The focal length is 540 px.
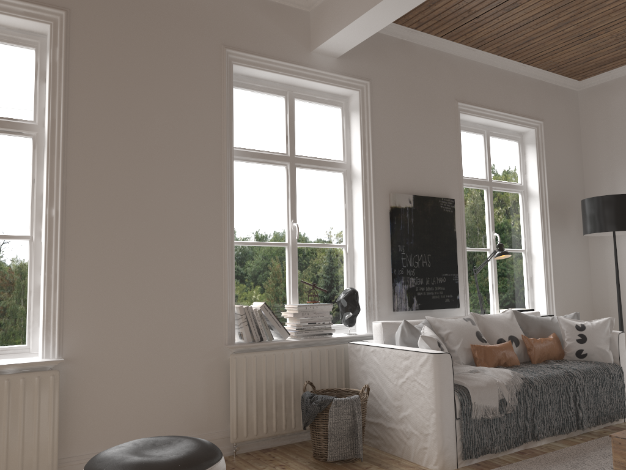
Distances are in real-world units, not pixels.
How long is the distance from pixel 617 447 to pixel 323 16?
3.14m

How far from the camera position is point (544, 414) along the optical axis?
11.1ft

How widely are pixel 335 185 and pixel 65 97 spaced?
2.00m

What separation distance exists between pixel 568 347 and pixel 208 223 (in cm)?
279

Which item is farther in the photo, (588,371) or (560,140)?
(560,140)

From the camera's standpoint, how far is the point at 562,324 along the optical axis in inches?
162

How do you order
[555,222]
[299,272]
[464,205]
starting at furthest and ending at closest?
[555,222] > [464,205] > [299,272]

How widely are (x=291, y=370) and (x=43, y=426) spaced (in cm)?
146

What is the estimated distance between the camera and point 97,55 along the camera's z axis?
3.14m

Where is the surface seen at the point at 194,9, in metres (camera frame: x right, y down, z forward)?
(-0.77, -1.45, 3.49)

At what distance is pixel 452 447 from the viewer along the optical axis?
9.80ft

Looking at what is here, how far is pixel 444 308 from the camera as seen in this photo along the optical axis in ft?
14.3

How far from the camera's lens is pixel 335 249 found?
415 cm

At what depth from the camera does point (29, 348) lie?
2.99 m

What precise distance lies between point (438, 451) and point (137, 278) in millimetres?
1949

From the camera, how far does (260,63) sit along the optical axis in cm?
374

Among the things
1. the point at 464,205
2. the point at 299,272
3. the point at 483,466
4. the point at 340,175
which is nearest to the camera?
the point at 483,466

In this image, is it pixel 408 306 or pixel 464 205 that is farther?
pixel 464 205

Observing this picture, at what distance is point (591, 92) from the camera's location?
5.63m

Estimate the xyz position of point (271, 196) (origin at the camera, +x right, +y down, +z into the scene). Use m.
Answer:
(-0.30, -0.28, 3.91)

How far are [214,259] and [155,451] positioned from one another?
4.99ft

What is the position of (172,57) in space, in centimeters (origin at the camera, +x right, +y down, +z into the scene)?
(-88, -110, 338)

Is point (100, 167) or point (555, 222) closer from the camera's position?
point (100, 167)
